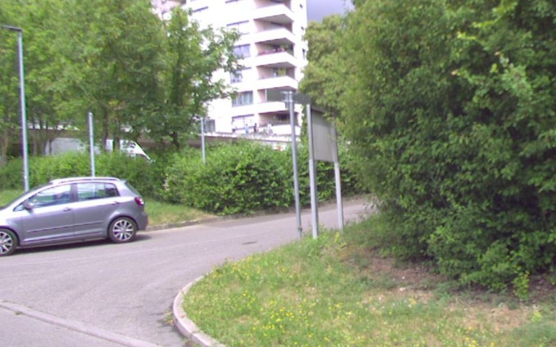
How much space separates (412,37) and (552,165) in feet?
6.02

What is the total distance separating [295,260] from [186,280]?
213 centimetres

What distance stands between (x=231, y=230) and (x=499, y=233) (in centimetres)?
1291

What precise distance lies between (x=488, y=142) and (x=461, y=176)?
915 millimetres

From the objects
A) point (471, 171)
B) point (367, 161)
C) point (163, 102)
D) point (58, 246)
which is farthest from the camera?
point (163, 102)

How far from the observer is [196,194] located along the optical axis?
67.4 ft

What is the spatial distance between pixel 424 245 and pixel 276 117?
241 feet

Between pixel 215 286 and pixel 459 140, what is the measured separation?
170 inches

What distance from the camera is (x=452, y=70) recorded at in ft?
19.7

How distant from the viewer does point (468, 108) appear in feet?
20.7

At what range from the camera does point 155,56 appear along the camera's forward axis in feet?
68.8

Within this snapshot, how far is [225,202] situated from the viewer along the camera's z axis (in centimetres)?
2050

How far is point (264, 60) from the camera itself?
79.2 m

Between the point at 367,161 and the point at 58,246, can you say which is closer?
the point at 367,161

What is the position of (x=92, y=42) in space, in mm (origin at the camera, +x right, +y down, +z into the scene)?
(-6002, -4165, 22861)

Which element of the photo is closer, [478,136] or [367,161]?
[478,136]

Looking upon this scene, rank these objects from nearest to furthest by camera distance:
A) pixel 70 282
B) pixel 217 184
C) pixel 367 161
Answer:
pixel 367 161, pixel 70 282, pixel 217 184

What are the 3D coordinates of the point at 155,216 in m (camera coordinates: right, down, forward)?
(-3.59, 1.23, 20.45)

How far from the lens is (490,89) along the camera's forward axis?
5.79 meters

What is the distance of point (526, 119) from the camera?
543cm

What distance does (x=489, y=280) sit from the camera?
6344 mm

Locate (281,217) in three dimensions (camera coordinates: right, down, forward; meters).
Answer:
(0.13, 1.38, 21.79)

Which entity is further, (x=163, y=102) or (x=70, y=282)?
(x=163, y=102)
